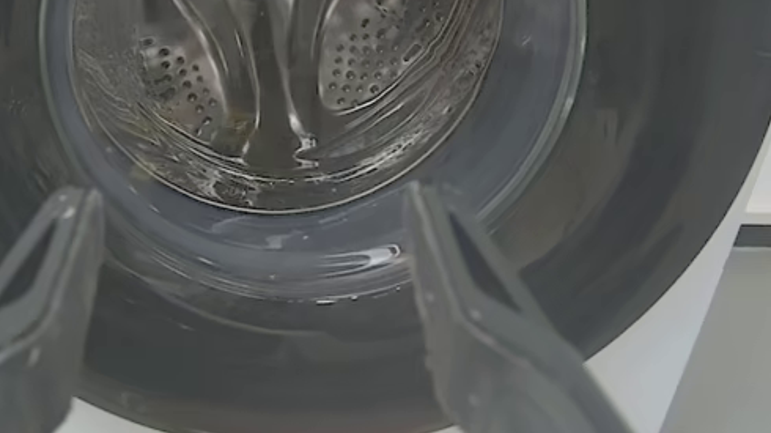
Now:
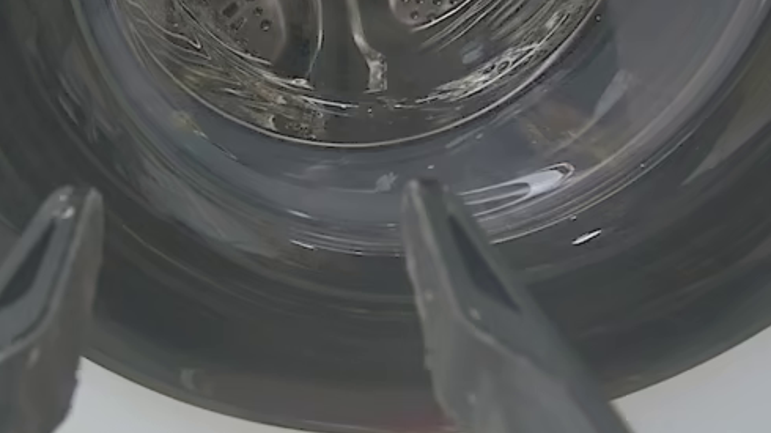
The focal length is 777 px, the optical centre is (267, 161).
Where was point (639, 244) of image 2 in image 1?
hidden
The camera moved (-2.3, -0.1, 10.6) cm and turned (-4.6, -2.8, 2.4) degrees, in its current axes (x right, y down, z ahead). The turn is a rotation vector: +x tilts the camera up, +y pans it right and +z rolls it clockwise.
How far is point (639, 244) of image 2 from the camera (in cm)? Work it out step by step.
Match in image 1: hidden, so can't triangulate
Estimated depth ≈ 37.4 cm
